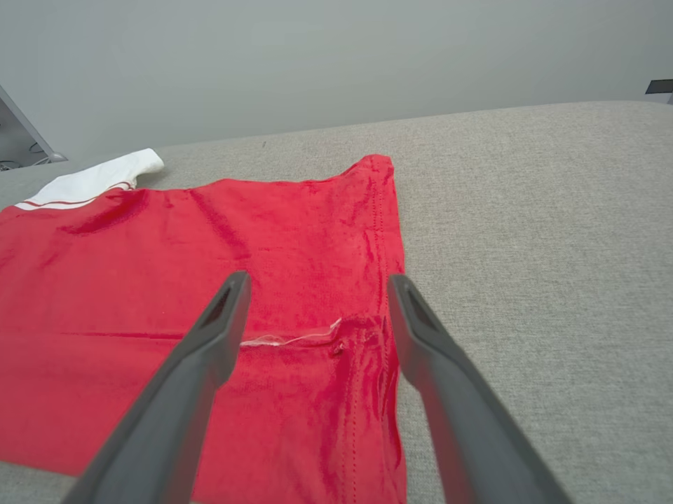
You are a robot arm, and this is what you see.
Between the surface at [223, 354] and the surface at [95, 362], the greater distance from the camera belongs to the surface at [95, 362].
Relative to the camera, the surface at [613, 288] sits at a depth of 0.207 m.
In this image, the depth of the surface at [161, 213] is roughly 0.302 m.
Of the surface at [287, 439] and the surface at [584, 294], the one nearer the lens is the surface at [287, 439].
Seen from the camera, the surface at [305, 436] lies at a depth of 0.164 m.
